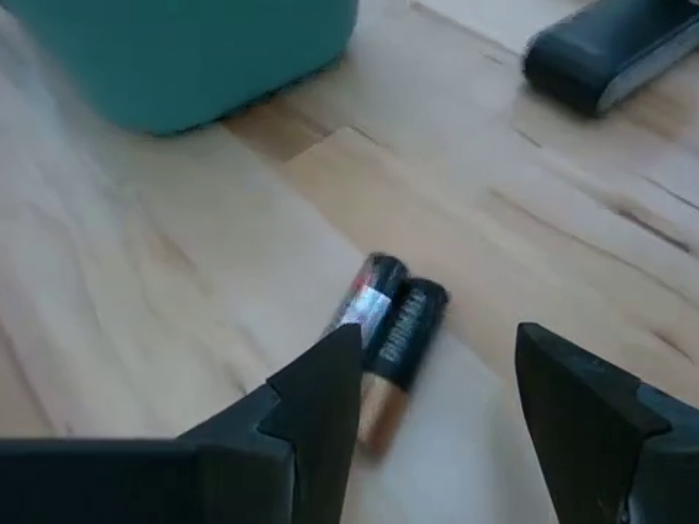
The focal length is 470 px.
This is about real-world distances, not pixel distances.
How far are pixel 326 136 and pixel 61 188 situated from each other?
0.335ft

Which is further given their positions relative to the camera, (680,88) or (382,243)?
(680,88)

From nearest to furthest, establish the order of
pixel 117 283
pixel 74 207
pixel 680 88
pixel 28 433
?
pixel 28 433, pixel 117 283, pixel 74 207, pixel 680 88

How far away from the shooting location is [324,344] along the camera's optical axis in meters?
0.092

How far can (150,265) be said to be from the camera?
0.163m

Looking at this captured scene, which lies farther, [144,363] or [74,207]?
[74,207]

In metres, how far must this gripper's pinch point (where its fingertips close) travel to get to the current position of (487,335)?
0.037

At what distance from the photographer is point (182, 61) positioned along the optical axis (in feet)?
0.550

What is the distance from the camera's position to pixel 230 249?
164 millimetres

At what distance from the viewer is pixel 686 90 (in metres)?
0.200

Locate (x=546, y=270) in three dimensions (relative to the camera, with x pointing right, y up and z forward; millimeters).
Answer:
(65, -3, 150)

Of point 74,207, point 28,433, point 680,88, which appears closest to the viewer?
point 28,433

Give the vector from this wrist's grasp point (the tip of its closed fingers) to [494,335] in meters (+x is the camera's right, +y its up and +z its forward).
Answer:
(0.023, -0.003, 0.031)

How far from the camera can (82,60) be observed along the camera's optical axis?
0.161m

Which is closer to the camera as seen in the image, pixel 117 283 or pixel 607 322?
pixel 607 322

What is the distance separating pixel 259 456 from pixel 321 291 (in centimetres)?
10.1

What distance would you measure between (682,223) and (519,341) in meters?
0.105

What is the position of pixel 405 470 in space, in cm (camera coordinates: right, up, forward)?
(1.4, -5.3, 11.8)

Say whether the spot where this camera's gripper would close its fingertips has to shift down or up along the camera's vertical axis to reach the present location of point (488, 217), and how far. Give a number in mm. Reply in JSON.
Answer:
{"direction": "up", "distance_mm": 35}

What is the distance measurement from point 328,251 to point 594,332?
0.088 metres

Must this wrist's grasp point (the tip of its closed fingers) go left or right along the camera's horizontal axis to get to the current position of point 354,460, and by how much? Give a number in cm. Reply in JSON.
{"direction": "left", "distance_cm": 1.9}

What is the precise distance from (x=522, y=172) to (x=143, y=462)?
0.558 ft

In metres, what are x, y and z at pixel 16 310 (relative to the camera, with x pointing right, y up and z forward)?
(-0.103, -0.015, 0.156)

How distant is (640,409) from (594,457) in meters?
0.011

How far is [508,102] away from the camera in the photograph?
0.659 ft

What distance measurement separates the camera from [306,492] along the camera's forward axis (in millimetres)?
65

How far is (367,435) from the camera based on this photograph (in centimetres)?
11.4
